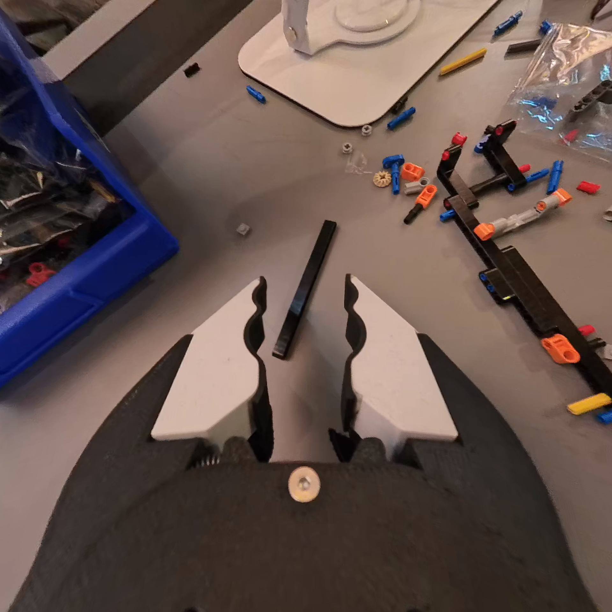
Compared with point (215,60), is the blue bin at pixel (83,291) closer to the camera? Yep
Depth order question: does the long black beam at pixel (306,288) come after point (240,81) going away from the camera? Nope
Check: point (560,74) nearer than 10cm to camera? Nope
